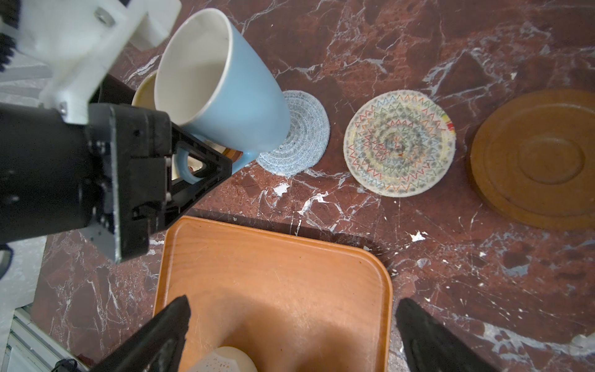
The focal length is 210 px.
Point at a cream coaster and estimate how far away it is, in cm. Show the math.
Location: (399, 143)
Edges: (357, 111), (441, 178)
Apparent size = √((441 - 357)² + (178 - 111)²) = 107 px
Actual size ≈ 10.7 cm
Distance = focal length × actual size / apparent size = 210 × 10.7 / 107 = 21.0 cm
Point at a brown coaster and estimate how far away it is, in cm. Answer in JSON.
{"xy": [535, 157], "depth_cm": 17.8}
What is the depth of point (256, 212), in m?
0.279
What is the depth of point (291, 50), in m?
0.287
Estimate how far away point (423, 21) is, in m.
0.229
